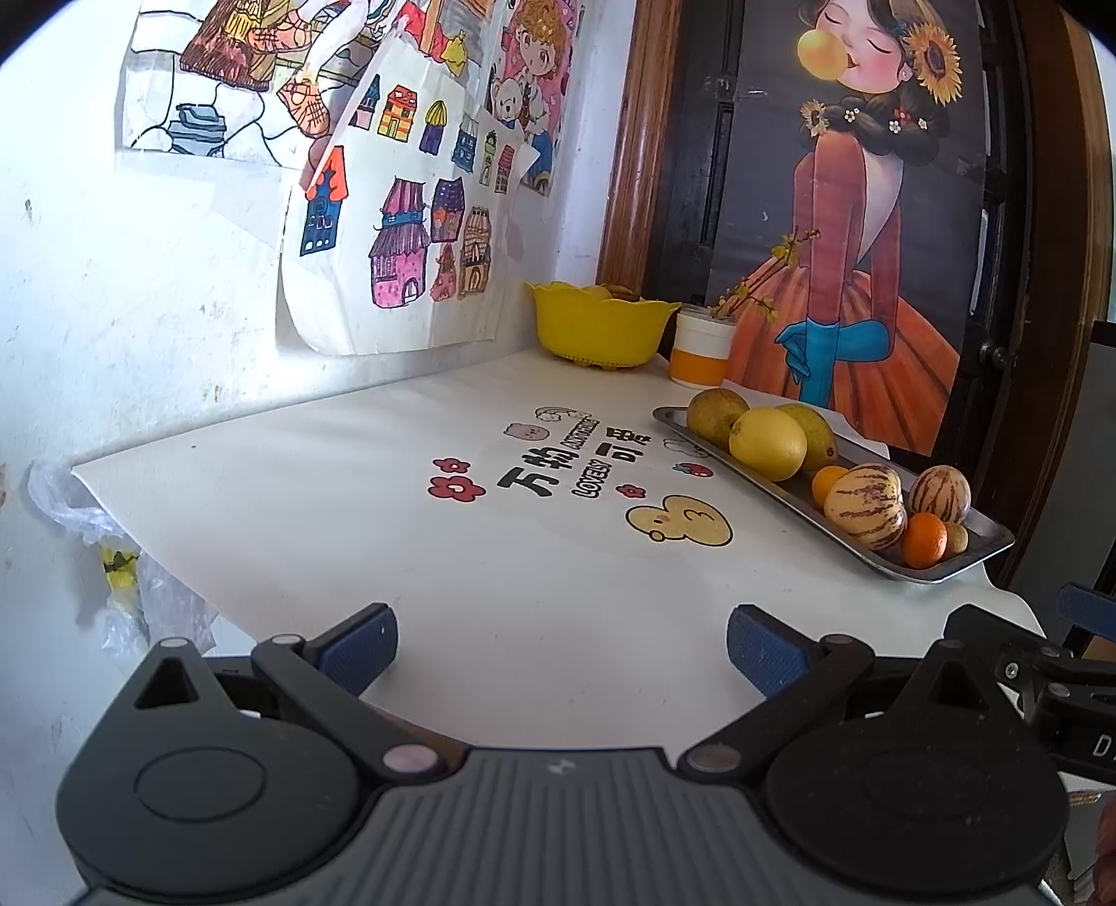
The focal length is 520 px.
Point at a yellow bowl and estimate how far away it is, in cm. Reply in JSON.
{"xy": [586, 325], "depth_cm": 61.7}
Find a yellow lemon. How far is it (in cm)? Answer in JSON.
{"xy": [768, 442], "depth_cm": 33.7}
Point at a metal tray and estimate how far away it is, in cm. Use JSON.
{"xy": [792, 498], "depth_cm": 30.1}
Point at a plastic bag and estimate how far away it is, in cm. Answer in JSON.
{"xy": [148, 608], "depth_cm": 14.5}
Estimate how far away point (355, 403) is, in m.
0.342
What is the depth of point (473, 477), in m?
0.290
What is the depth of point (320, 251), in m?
0.296
